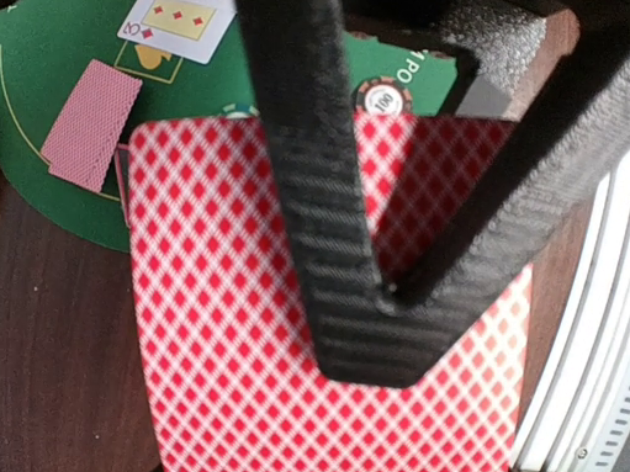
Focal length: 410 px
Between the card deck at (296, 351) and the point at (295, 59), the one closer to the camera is the point at (295, 59).
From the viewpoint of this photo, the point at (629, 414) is 28 centimeters away.
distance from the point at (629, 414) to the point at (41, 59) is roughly 61 centimeters
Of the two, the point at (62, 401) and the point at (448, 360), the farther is the point at (62, 401).
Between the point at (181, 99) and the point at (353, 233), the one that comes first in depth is the point at (353, 233).
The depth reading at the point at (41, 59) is 28 centimeters.
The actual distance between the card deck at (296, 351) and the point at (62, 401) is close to 33 centimeters.
